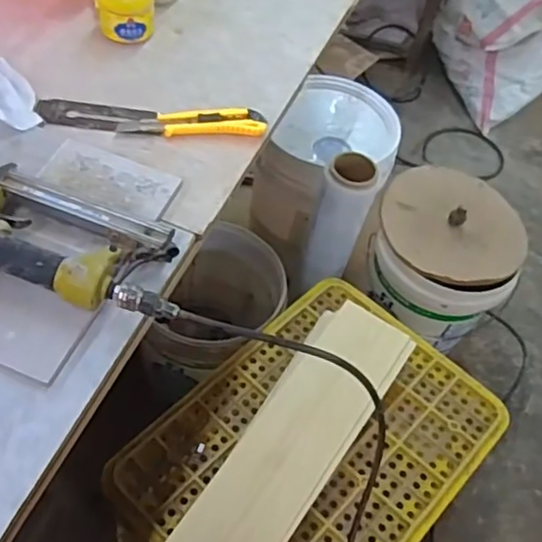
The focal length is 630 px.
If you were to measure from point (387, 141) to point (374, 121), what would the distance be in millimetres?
58

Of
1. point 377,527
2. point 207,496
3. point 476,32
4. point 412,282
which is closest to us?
point 207,496

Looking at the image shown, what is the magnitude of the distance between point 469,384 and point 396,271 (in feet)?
0.95

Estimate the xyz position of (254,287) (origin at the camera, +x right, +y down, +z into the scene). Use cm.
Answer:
(-3.9, 3.6, 136.8)

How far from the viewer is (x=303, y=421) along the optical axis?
0.93m

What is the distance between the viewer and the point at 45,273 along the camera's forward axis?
0.59 m

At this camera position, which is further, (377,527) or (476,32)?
(476,32)

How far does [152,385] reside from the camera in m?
1.20

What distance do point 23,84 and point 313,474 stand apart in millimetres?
657

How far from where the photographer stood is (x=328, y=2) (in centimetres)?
103.8

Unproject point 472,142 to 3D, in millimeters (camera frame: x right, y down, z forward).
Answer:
(606, -384, 1996)

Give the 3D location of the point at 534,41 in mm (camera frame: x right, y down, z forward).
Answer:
(777, -678, 1993)

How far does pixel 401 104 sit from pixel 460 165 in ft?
0.94

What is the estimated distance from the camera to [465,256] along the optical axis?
4.285 feet

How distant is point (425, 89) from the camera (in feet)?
6.92

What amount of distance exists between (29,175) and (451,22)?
5.536 ft

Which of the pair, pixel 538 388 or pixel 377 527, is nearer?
pixel 377 527

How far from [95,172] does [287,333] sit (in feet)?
1.68

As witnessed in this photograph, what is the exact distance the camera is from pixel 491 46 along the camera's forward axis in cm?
195.4

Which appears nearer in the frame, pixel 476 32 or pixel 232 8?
pixel 232 8

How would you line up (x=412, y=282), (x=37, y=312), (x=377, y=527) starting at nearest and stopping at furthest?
(x=37, y=312)
(x=377, y=527)
(x=412, y=282)

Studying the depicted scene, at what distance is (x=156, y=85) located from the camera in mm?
865

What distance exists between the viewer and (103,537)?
1165 mm
